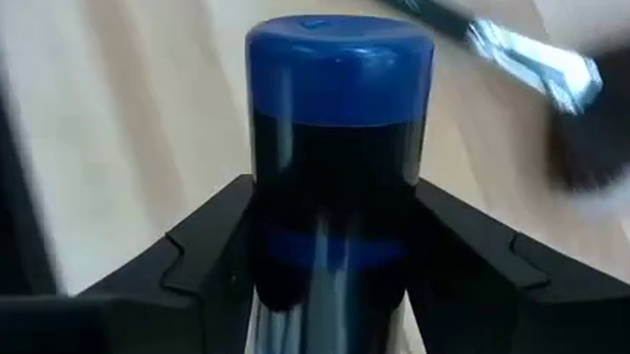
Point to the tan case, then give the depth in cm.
The camera can't see the tan case from here.
For the next grasp on the broad-headed brush @ (514, 55), shift left or shift right?
right
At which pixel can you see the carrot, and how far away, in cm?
I'd need a view that shows the carrot, and this one doesn't.
